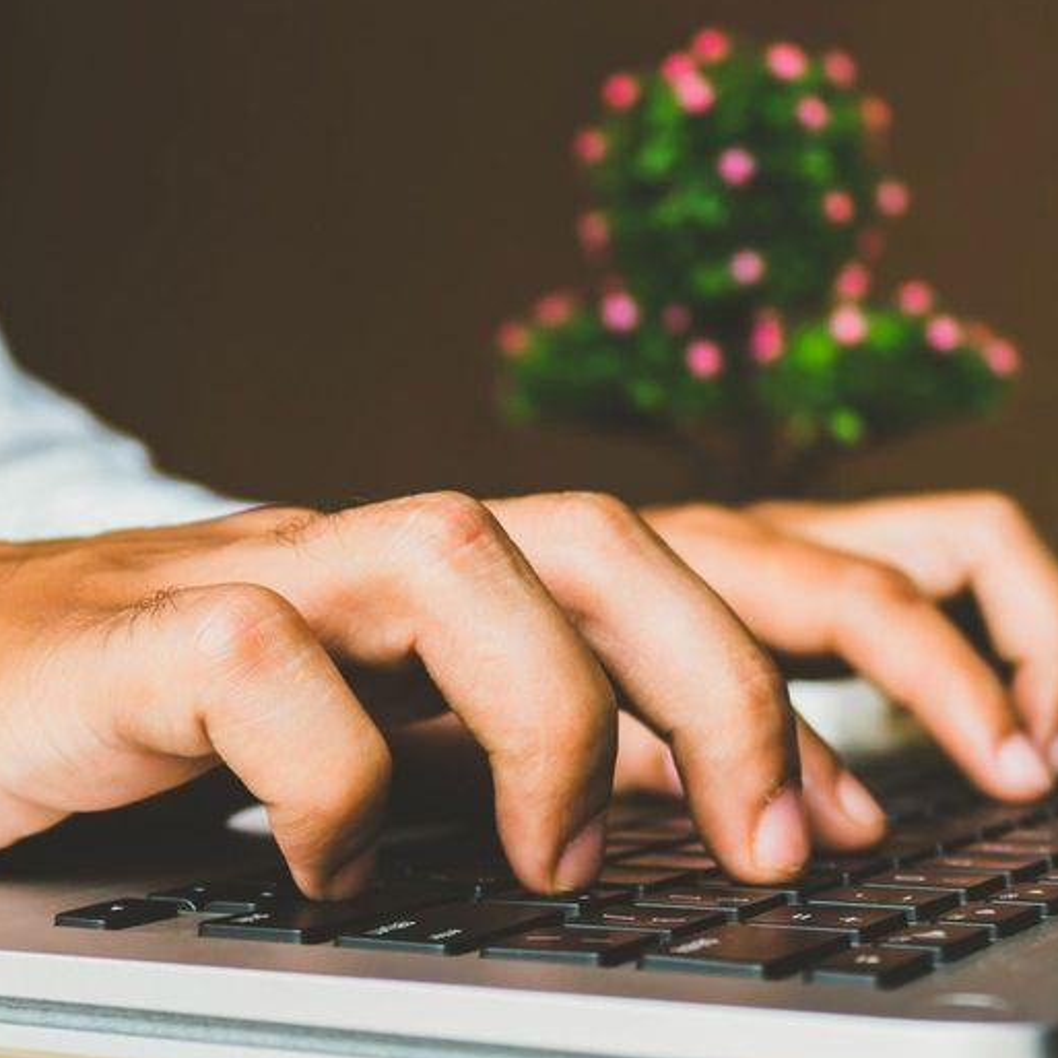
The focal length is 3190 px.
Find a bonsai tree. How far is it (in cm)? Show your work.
Pixel: (745, 277)
Edge pixels: (634, 75), (844, 450)
Size in pixels = √((844 − 634)² + (450 − 75)²) = 430 px
Physical size ≈ 13.6 cm
Depth = focal length × physical size ÷ size in pixels = 3190 × 13.6 ÷ 430 = 100.9 cm
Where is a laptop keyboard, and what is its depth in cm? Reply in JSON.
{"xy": [733, 924], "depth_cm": 38.3}
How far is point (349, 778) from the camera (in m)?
0.40
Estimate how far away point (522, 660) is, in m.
0.41
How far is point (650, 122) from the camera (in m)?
1.02
